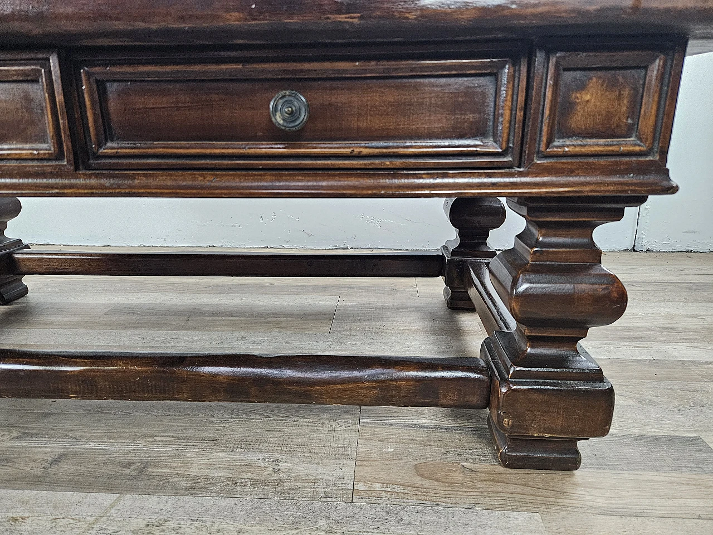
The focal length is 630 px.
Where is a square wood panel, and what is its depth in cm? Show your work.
Location: (601, 102)
Opposite edges: (542, 125), (663, 80)
Size in pixels = √((663 - 542)² + (125 - 80)²) = 129 px
Actual size ≈ 12.1 cm
Depth = focal length × actual size / size in pixels = 630 × 12.1 / 129 = 59.1 cm
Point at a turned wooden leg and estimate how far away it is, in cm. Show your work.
Location: (552, 331)
Opposite edges: (537, 466), (567, 199)
Size in pixels = √((567 - 537)² + (466 - 199)²) = 269 px
Actual size ≈ 28.9 cm
Depth = focal length × actual size / size in pixels = 630 × 28.9 / 269 = 67.7 cm
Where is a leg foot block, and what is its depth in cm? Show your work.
Location: (535, 451)
Opposite edges: (493, 443), (581, 460)
Size in pixels = √((581 - 493)² + (460 - 443)²) = 90 px
Actual size ≈ 10.2 cm
Depth = focal length × actual size / size in pixels = 630 × 10.2 / 90 = 71.4 cm
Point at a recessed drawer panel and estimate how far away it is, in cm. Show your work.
Location: (303, 112)
Opposite edges: (86, 116), (517, 112)
Size in pixels = √((517 - 86)² + (116 - 112)²) = 431 px
Actual size ≈ 41.7 cm
Depth = focal length × actual size / size in pixels = 630 × 41.7 / 431 = 61.0 cm
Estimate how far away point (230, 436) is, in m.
0.780
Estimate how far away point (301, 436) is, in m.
0.781
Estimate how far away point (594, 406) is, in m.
0.680
